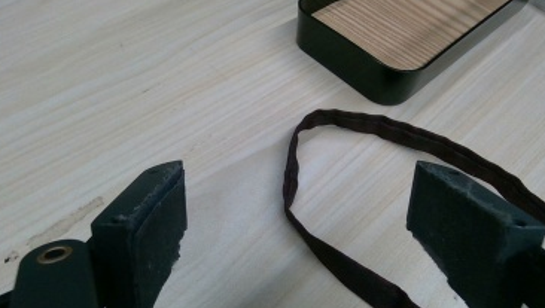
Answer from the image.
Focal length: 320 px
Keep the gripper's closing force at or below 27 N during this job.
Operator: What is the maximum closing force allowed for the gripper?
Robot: 27 N
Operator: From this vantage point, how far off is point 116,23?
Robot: The camera is 24.9 centimeters from point 116,23.
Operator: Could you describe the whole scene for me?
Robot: The view looks down at a pale, wood-grained surface from between two dark gripper fingers. A long, dark strip of fabric curves across the right side. Behind it, near the top edge, is part of a tray with a dark rim and a striped tan inside.
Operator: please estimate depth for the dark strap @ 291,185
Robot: Maybe 17.6 centimeters.
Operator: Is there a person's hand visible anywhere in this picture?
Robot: No, there is no hand in view.
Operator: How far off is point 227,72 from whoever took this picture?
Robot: Around 22.4 centimeters.
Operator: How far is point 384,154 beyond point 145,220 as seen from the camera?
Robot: It's 12.4 centimeters farther away.
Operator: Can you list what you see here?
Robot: I see a dark fabric strip, part of a dark-rimmed tray, two dark gripper fingers and a pale wood-grain surface.
